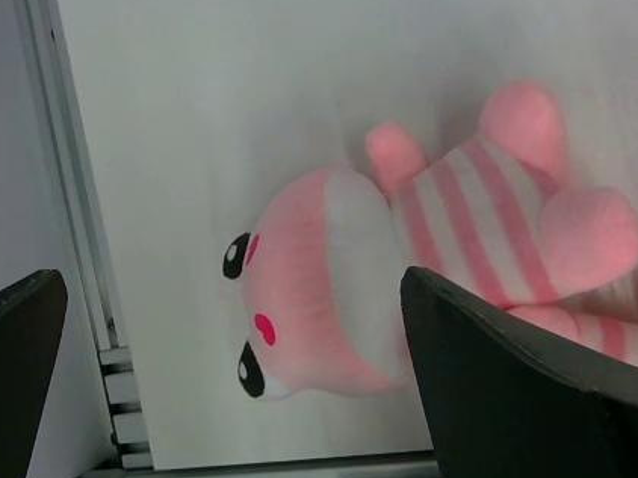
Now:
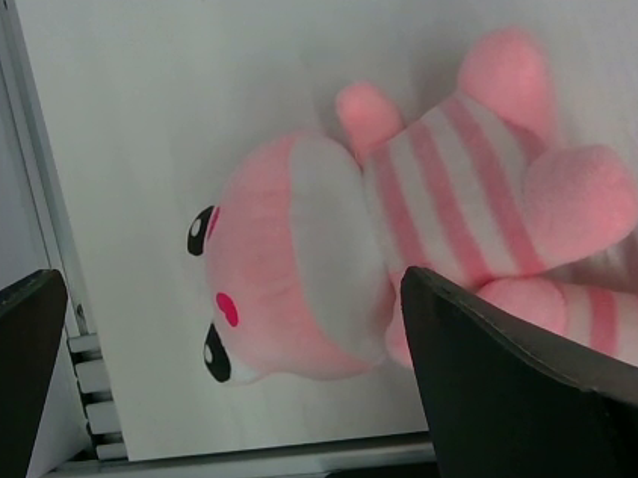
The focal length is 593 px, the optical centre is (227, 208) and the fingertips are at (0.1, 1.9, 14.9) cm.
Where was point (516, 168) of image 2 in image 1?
[532, 206]
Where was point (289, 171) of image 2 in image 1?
[323, 203]
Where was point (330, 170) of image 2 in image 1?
[361, 202]
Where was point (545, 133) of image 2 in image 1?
[558, 175]
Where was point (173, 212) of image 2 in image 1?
[208, 238]
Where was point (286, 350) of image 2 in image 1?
[319, 368]
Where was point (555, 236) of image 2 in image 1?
[568, 269]
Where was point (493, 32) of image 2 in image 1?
[511, 82]
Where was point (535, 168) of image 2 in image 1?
[550, 207]
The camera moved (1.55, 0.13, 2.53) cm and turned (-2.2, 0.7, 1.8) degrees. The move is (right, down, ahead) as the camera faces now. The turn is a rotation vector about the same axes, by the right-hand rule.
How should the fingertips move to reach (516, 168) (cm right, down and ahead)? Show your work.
Same point in image 1: (532, 206)
Lens distortion: small
Without the rotation = (532, 206) rotated by (2.2, -0.7, -1.8) degrees = (523, 174)
Shift in x = 523 − 516 = 7 px, too small to triangulate
Depth ≈ 22.0 cm
Right of the camera = (x − centre x) × depth ÷ focal length = (516 − 227) × 22.0 ÷ 593 = 10.7 cm
Down from the camera = (y − centre y) × depth ÷ focal length = (168 − 208) × 22.0 ÷ 593 = -1.5 cm
Offset = (right, down, depth) − fingertips = (10.7, -1.5, 22.0) − (0.1, 1.9, 14.9) = (10.6, -3.4, 7.1) cm
Would the fingertips close on that exact spot? no
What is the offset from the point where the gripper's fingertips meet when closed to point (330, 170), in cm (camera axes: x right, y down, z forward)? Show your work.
Same point in image 1: (361, 202)
Lens distortion: small
Without the rotation = (361, 202) rotated by (2.2, -0.7, -1.8) degrees = (353, 175)
Shift in x = 353 − 330 = 23 px
Pixels from centre = 353 − 227 = 126 px
Depth = (focal length × move right − pixels from centre × move ahead) ÷ shift = (593 × 1.55 − 126 × 2.53) ÷ 23 = (919.15 − 318.78) ÷ 23 = 600.37 ÷ 23 = 26.1 cm
Right of the camera = (x − centre x) × depth ÷ focal length = (330 − 227) × 26.1 ÷ 593 = 4.5 cm
Down from the camera = (y − centre y) × depth ÷ focal length = (170 − 208) × 26.1 ÷ 593 = -1.7 cm
Offset = (right, down, depth) − fingertips = (4.5, -1.7, 26.1) − (0.1, 1.9, 14.9) = (4.4, -3.6, 11.2) cm
Would the fingertips close on that exact spot? no
